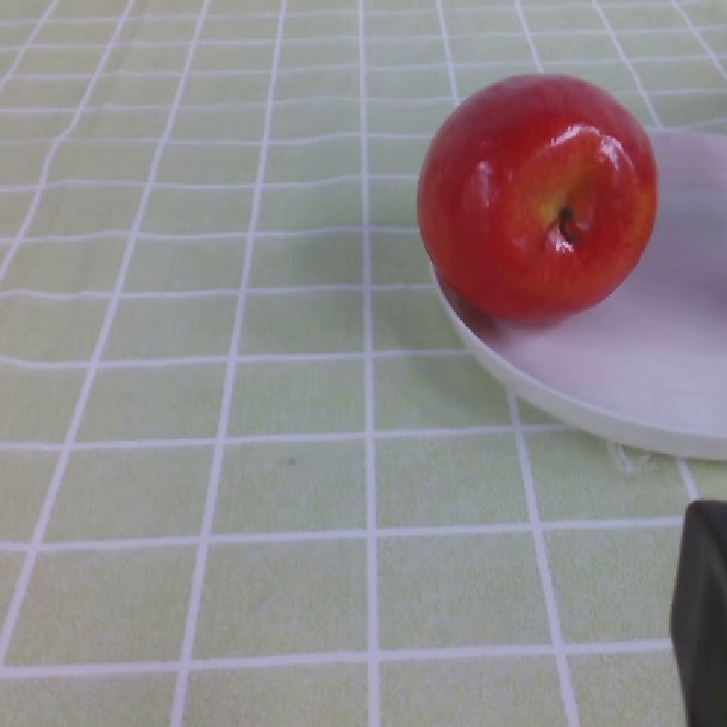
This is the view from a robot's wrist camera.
I need the width of the red apple at 538,190. [mm]
=> 77
